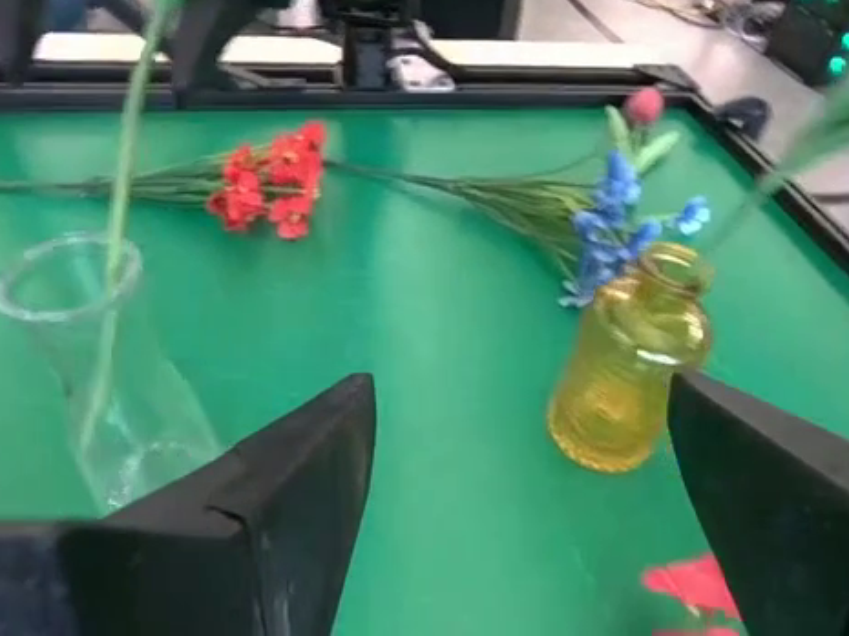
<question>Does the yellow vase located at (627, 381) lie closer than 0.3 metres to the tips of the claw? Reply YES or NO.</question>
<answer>YES</answer>
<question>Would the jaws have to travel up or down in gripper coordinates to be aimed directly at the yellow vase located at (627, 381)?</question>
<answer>down</answer>
